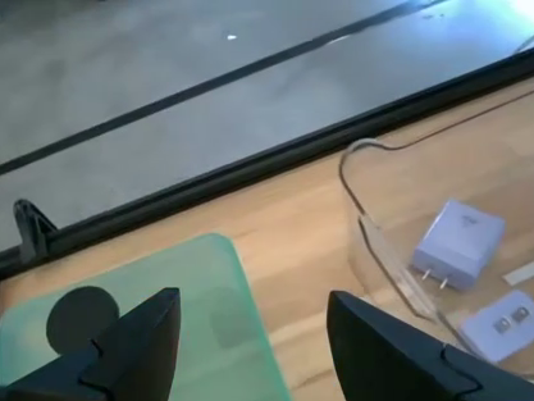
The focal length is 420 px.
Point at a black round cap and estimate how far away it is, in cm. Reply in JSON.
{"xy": [83, 318], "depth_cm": 25.6}
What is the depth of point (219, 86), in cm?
181.2
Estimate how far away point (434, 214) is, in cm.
35.5
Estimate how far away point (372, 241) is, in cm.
35.4
